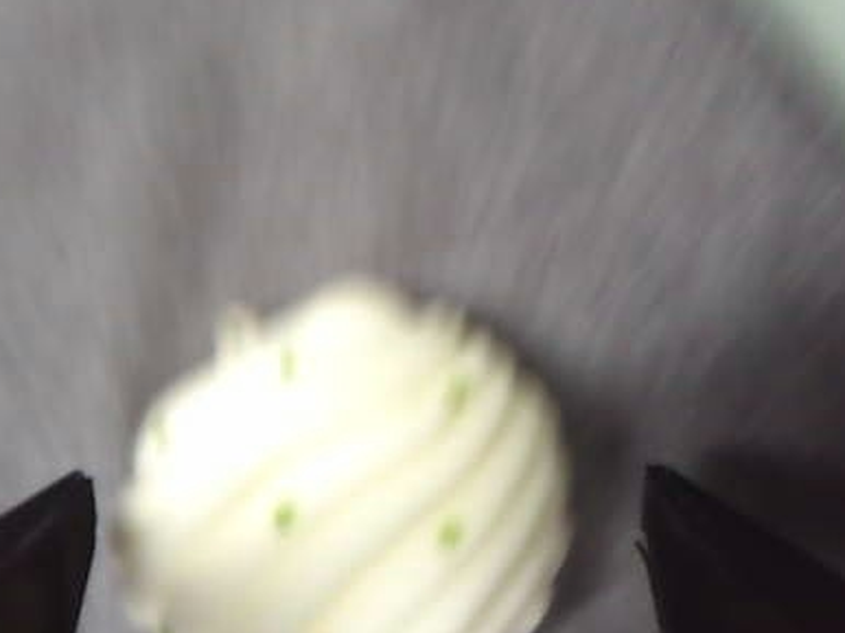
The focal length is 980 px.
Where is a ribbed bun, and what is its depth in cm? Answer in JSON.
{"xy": [346, 511], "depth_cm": 11.4}
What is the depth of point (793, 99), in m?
0.14
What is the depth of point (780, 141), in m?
0.14
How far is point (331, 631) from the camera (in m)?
0.11
